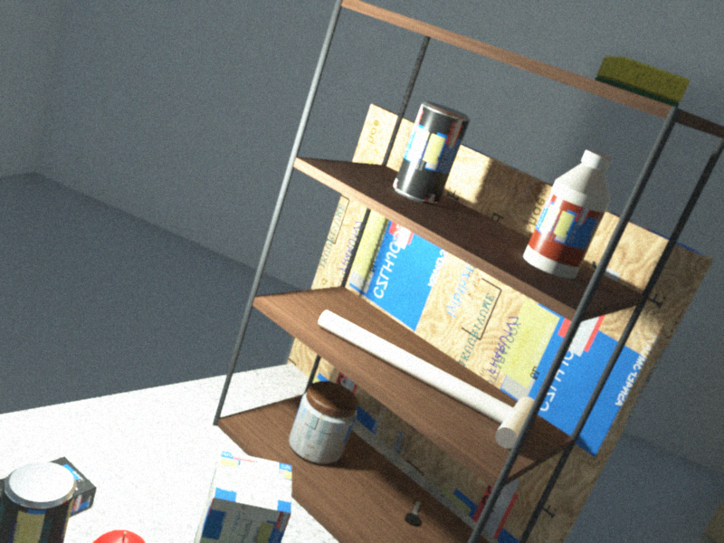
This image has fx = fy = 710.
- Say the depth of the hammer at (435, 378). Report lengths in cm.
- 91.8 centimetres.
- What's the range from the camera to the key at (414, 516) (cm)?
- 101.2 centimetres.
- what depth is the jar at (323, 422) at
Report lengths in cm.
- 102.8 centimetres.
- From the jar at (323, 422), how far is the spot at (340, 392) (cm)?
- 6.3 centimetres.
